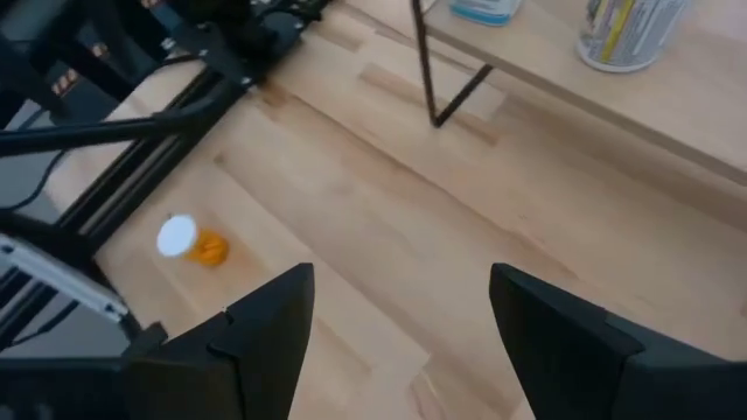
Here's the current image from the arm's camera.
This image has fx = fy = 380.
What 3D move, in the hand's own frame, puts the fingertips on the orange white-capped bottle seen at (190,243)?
Shift 194 mm left, 109 mm down and 254 mm forward.
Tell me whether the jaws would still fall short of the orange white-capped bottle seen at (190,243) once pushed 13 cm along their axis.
Yep
